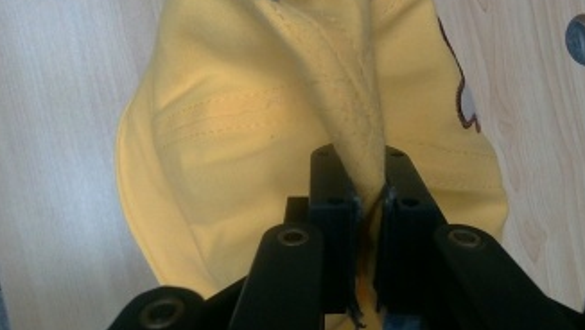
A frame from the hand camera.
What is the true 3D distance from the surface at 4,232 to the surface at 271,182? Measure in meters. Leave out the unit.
0.248
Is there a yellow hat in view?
Yes.
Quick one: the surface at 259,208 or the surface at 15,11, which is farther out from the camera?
surface at 15,11
